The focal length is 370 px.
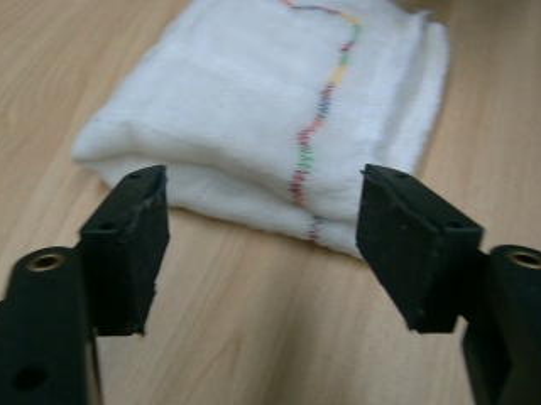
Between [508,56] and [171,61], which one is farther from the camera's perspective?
[508,56]

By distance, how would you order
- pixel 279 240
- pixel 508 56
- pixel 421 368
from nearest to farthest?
pixel 421 368, pixel 279 240, pixel 508 56

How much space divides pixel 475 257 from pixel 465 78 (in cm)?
16.5

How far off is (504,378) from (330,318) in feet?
0.257

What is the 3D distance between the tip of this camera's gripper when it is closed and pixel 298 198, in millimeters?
38

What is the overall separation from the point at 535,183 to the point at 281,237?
117mm

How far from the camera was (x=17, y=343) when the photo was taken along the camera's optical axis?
2.03 inches

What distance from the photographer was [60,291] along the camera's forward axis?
0.201 feet

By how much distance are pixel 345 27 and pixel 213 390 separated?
0.573ft

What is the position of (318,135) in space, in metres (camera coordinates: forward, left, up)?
(0.153, -0.019, 0.027)

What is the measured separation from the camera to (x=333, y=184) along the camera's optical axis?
0.139 m

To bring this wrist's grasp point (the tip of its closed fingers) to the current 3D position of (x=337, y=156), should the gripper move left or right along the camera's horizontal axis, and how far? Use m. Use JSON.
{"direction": "right", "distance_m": 0.025}

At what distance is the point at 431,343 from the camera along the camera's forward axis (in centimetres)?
13.8

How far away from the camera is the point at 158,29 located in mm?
219

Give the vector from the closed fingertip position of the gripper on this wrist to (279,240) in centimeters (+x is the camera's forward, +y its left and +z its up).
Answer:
(4.3, -0.3, -1.4)

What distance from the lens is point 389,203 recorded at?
8.8 centimetres

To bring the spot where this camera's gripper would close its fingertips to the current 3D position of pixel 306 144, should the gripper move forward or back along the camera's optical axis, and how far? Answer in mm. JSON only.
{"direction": "forward", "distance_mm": 37}

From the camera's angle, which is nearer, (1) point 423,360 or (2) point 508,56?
(1) point 423,360

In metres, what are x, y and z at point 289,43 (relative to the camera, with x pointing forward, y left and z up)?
(0.175, -0.009, 0.076)

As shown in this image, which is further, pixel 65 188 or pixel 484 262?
pixel 65 188

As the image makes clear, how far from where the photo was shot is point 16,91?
19.2 cm

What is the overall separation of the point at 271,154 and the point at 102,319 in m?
0.090

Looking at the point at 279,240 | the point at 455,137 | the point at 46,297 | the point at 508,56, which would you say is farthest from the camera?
the point at 508,56

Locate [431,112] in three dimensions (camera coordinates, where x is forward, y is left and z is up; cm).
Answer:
(17.9, -7.6, 4.3)

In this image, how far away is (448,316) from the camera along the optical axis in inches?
3.12

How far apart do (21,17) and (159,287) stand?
209 mm

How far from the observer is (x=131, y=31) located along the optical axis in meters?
0.218
